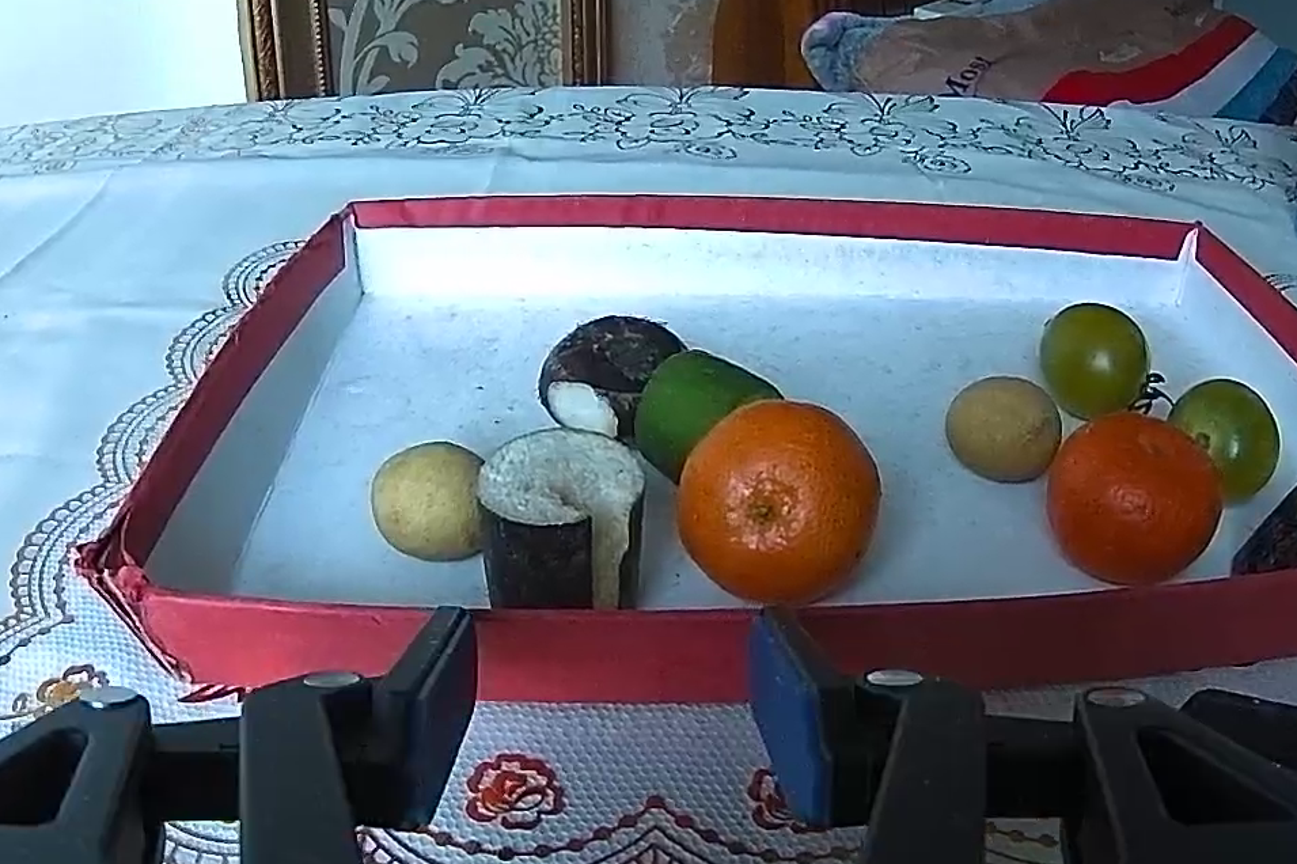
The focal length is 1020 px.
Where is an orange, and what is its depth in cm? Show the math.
Pixel: (778, 491)
Endpoints: (677, 501), (879, 501)
Size in pixels = 879 - 677 = 202 px
Actual size ≈ 4.3 cm
Distance = focal length × actual size / size in pixels = 1020 × 4.3 / 202 = 21.7 cm
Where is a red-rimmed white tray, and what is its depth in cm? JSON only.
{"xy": [409, 319], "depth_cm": 33.4}
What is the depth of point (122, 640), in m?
0.207
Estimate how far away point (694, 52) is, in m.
1.248
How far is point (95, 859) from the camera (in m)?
0.062
